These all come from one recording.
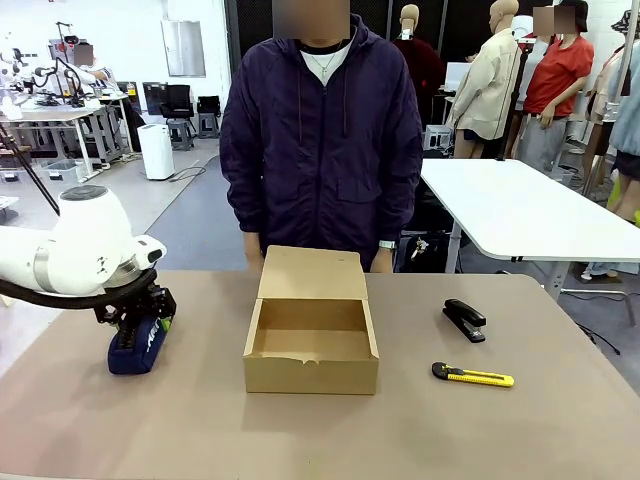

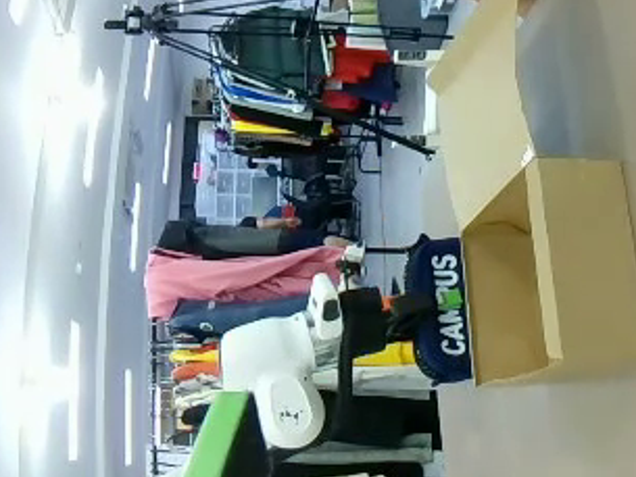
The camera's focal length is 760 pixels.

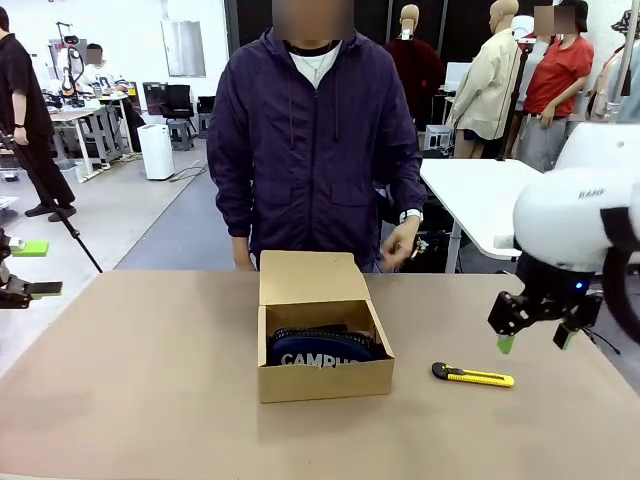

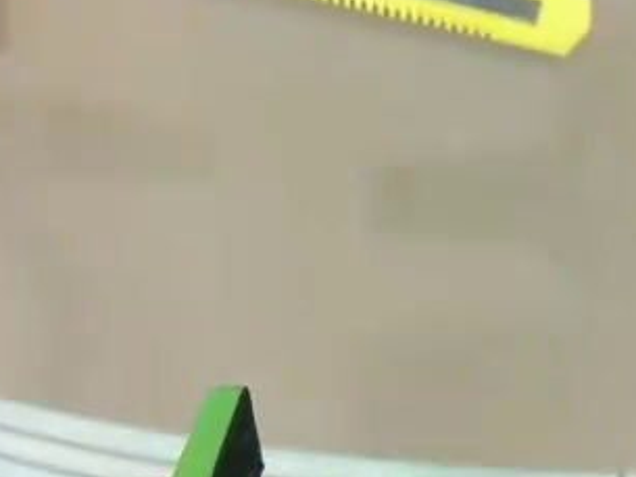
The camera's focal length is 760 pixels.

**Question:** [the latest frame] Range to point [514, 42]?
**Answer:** Approx. 0.8 ft

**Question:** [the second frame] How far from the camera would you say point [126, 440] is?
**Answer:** Approx. 22.5 ft

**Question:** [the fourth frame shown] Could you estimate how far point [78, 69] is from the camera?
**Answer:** Approx. 0.9 ft

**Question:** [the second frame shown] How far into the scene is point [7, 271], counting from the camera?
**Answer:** Approx. 13.8 ft

